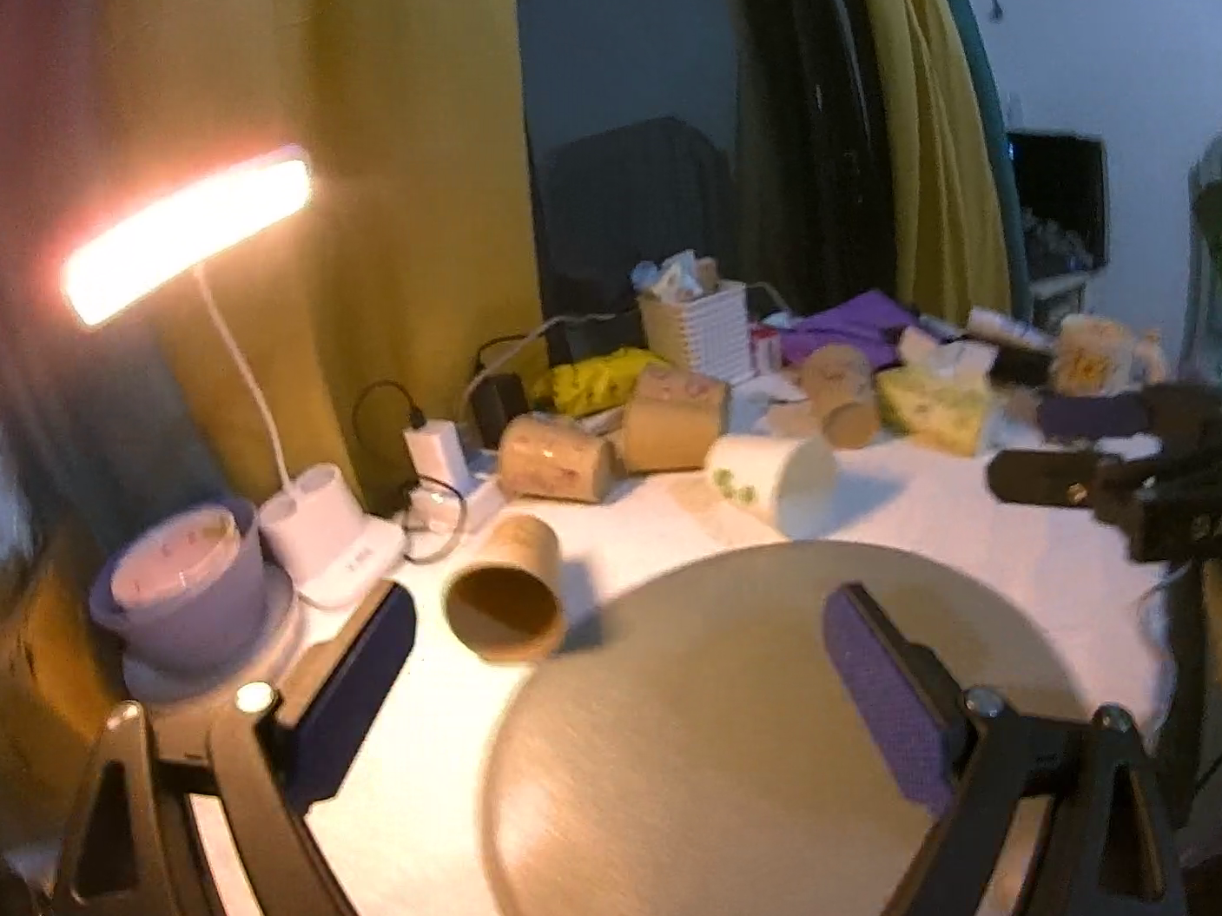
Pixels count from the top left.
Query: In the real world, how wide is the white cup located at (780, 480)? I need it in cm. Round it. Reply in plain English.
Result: It's about 6 centimeters across.
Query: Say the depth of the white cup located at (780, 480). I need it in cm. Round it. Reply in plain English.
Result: Looks like 35 centimeters.
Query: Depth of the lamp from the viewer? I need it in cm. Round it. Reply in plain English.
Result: The lamp sits about 38 centimeters away.
